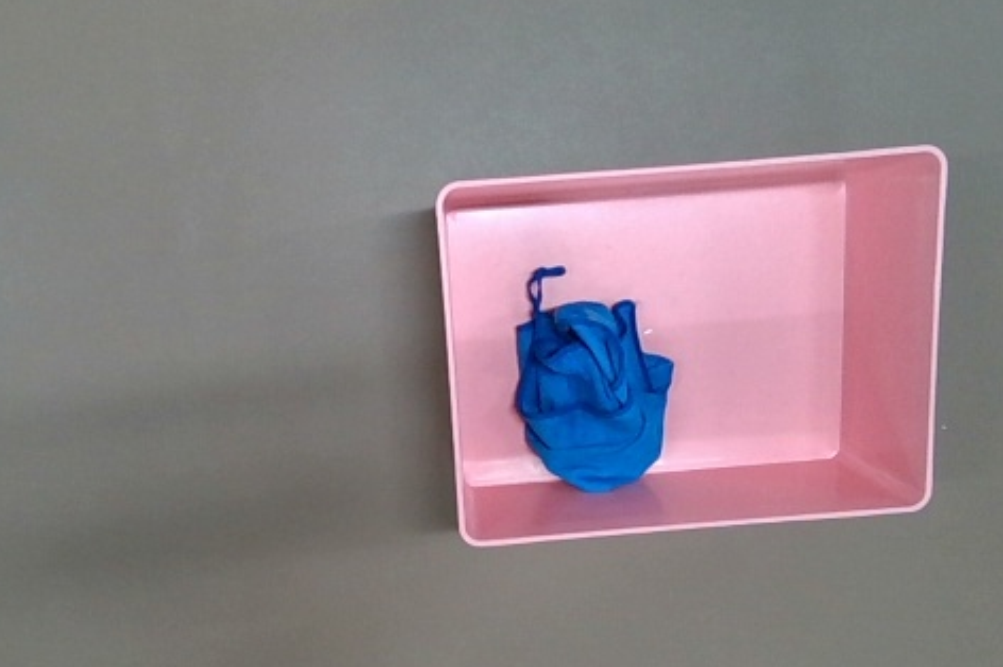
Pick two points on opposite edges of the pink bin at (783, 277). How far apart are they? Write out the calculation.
Physical size ~ 33.2 cm
Edge pixels: (449, 365), (936, 328)
Size in the image = sqrt((936 - 449)**2 + (365 - 328)**2) = 488 px
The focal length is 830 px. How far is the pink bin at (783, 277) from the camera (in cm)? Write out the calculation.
Distance = focal length * physical size / size in the image = 830 * 33.2 / 488 = 56.5 cm
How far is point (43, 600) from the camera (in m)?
0.67
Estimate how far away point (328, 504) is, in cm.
65.3
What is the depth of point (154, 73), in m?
0.59
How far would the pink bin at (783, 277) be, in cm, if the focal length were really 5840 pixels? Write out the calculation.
Distance = focal length * physical size / size in the image = 5840 * 33.2 / 488 = 397.3 cm
